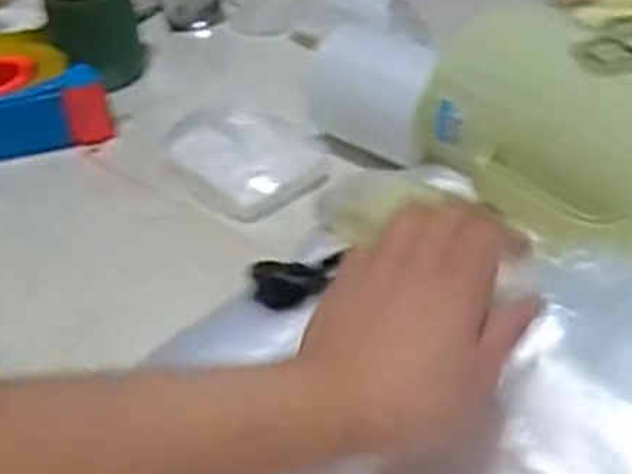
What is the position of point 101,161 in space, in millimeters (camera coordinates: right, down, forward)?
(-189, -66, 812)

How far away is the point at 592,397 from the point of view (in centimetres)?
45.8

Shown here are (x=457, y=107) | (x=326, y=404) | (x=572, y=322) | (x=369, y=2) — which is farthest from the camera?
(x=369, y=2)

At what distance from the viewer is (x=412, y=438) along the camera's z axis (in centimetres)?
38.8

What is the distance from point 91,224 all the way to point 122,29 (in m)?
0.24

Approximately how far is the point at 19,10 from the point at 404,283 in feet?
2.26

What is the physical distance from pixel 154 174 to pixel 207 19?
11.82 inches

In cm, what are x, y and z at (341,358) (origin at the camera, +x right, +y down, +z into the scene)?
(1.0, 4.8, 37.1)

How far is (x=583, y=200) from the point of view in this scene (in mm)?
606

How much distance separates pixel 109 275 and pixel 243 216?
0.366 ft

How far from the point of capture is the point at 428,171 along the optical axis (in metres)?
0.71

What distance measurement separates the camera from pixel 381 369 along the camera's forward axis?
37.9 centimetres

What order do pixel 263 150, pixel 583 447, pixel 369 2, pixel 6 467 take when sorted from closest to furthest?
1. pixel 6 467
2. pixel 583 447
3. pixel 263 150
4. pixel 369 2

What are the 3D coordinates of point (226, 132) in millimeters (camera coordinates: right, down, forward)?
(-74, -86, 768)

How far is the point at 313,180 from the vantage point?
74.3cm

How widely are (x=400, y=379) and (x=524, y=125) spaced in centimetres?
29.8

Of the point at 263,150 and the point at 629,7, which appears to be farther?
the point at 629,7

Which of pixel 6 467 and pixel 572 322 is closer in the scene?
pixel 6 467

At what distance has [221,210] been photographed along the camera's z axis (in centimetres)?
72.5

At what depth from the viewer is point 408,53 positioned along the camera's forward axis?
0.84 m

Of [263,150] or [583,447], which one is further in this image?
[263,150]

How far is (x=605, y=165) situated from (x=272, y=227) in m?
0.25

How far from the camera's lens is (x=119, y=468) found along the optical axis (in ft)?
1.01
